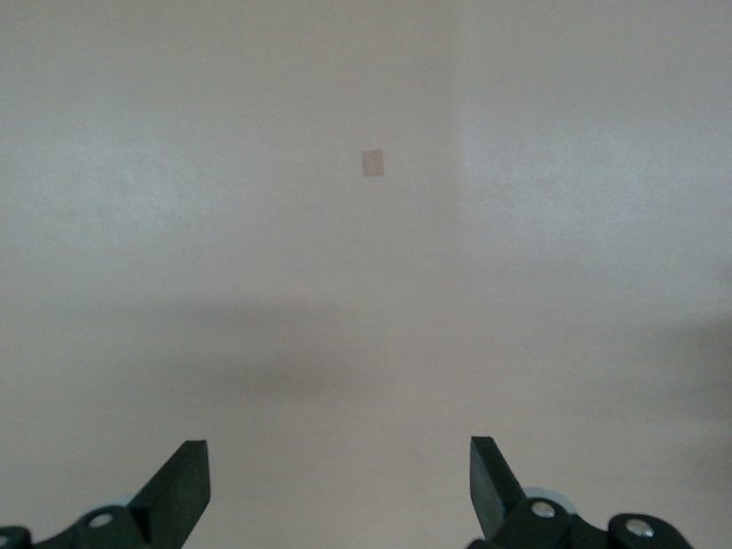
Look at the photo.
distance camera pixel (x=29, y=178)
54.5 cm
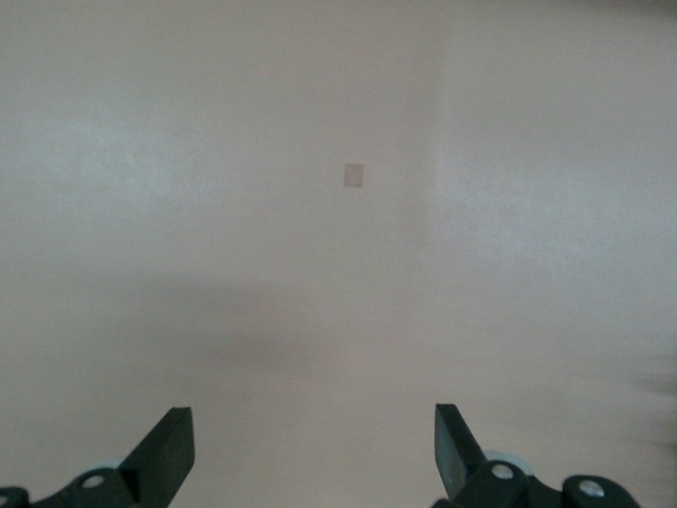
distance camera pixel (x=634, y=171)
49.7 cm
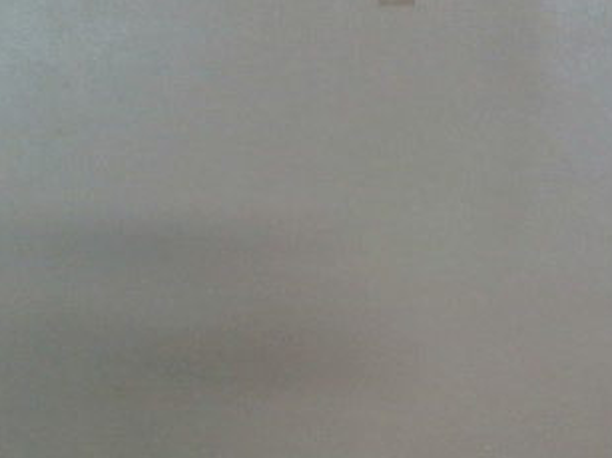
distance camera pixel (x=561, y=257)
50.8 cm
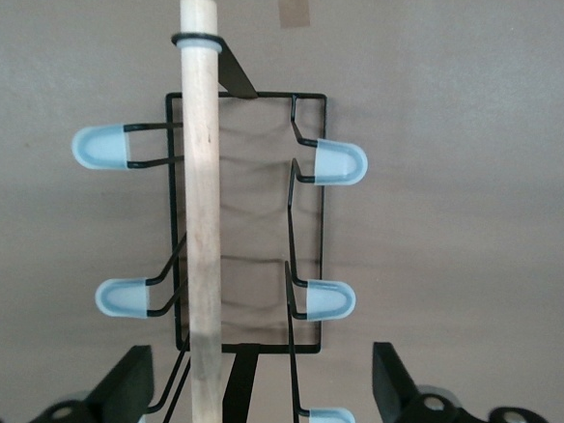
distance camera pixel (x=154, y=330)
34.9 cm
